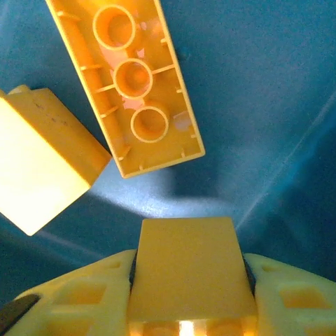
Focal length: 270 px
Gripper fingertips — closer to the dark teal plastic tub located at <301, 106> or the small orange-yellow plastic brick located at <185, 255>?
The small orange-yellow plastic brick.
